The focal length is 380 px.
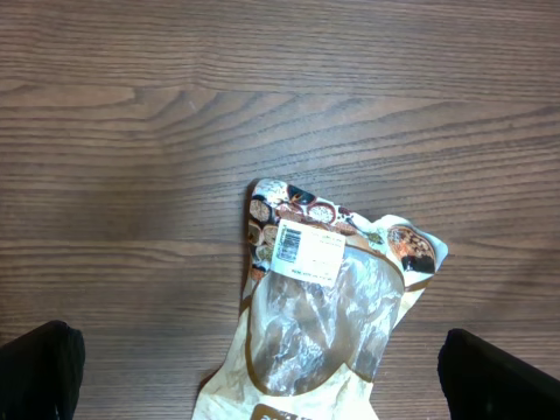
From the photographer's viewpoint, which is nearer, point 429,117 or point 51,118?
point 51,118

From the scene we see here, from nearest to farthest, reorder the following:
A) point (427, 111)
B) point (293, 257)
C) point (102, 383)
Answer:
point (293, 257)
point (102, 383)
point (427, 111)

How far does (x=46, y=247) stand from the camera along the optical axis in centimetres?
28.8

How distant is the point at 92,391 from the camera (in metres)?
0.298

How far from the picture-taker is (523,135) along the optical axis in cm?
34.7

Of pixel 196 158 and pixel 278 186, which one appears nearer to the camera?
pixel 278 186

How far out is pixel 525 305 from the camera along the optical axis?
354 millimetres

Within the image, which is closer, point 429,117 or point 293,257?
point 293,257

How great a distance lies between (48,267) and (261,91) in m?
0.222

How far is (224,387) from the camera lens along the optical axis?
0.314 m

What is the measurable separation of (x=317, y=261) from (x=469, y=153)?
177 millimetres

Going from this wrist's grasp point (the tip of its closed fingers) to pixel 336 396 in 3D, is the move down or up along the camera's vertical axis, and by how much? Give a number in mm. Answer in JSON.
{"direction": "down", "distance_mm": 102}

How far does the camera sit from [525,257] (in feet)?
1.154

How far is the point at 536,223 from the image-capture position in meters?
0.352

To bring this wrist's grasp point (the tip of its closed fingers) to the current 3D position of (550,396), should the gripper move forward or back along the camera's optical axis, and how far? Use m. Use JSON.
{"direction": "back", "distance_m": 0.029}

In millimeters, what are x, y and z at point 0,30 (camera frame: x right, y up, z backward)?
(-215, 138, -277)

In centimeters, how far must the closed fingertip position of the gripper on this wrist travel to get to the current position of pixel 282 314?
19.3

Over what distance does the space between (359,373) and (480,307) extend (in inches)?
5.66

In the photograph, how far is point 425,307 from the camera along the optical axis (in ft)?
1.111

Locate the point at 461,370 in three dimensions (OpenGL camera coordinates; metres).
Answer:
(0.042, -0.037, -0.089)

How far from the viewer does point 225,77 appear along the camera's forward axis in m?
0.305

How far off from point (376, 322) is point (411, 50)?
22.7 cm

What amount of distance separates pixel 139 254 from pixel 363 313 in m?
0.179

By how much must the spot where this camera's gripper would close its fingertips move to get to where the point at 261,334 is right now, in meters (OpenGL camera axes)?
(-0.008, -0.062, -0.198)

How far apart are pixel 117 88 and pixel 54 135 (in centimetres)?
6.2

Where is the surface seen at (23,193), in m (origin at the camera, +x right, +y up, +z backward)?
(-0.200, 0.013, -0.284)

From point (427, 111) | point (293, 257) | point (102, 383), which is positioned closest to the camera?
point (293, 257)
